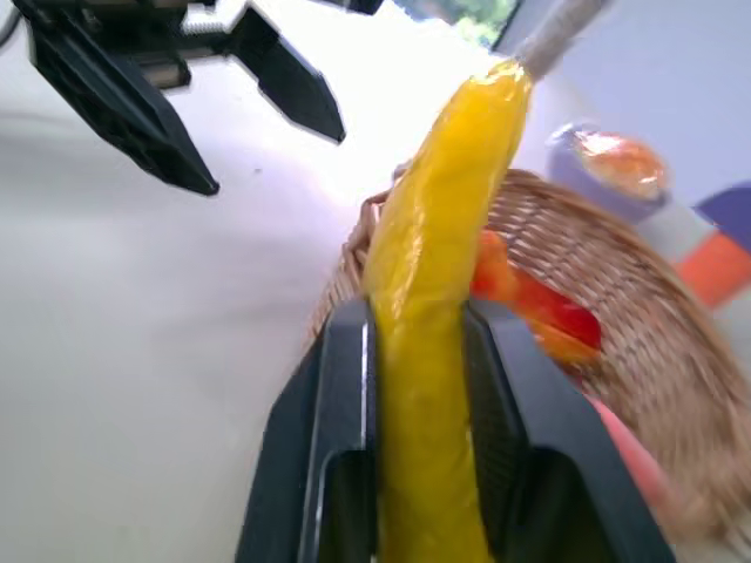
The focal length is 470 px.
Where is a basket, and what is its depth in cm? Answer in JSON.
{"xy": [665, 374], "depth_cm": 23.9}
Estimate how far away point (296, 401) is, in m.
0.066
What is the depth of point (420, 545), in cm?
7.3
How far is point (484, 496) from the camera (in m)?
0.073
